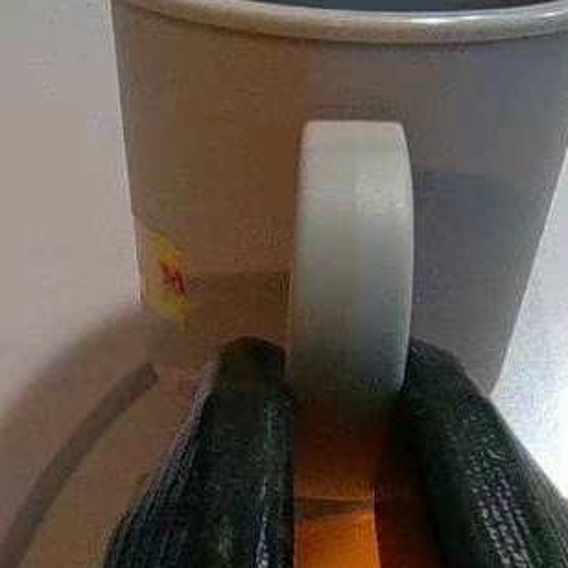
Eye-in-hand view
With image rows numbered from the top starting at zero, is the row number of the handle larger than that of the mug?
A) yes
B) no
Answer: A)
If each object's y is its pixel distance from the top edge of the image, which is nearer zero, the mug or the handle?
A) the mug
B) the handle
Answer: A)
